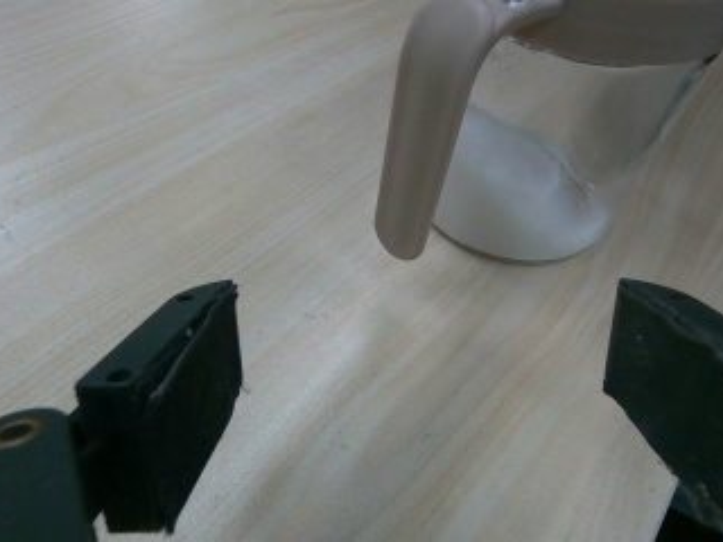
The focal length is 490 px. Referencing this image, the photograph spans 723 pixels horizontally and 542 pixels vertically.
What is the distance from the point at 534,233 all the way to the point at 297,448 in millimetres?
105

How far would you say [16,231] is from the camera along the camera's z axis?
168 millimetres

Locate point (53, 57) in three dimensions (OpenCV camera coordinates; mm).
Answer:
(-142, -99, 232)

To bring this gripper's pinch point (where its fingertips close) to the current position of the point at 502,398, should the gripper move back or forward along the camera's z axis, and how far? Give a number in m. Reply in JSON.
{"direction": "forward", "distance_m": 0.027}

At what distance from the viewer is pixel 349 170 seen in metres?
0.197

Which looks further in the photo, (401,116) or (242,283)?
(242,283)

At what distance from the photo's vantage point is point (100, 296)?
15.4 cm

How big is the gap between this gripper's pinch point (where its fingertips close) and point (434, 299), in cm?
4.8

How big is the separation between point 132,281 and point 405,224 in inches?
3.55

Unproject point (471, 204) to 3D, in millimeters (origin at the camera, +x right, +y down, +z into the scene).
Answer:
(39, -24, 173)

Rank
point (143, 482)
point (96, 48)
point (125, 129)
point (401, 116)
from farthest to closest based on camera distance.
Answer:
point (96, 48) > point (125, 129) > point (401, 116) > point (143, 482)

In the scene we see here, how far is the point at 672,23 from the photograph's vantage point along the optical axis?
0.325 ft

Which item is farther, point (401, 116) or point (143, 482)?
point (401, 116)

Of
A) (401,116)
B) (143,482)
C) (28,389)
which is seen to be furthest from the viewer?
(28,389)

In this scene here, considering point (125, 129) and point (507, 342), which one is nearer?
point (507, 342)

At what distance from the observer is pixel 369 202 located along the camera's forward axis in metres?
0.186

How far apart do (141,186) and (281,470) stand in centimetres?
11.8

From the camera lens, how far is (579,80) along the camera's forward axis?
0.383 ft

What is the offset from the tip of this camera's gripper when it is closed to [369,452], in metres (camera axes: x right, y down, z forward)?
(-0.013, 0.040, 0.016)

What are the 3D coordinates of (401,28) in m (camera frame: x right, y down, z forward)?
(0.022, -0.135, 0.270)

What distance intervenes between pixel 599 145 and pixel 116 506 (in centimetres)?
13.8

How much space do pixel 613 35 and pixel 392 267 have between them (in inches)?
3.67

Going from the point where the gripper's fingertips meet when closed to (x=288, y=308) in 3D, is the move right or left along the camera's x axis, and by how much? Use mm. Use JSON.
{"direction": "left", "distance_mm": 38}

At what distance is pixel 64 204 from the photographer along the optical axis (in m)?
0.177

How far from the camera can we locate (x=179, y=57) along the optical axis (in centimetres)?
23.9

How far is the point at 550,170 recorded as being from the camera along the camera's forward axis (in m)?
0.178

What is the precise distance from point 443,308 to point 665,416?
0.279ft
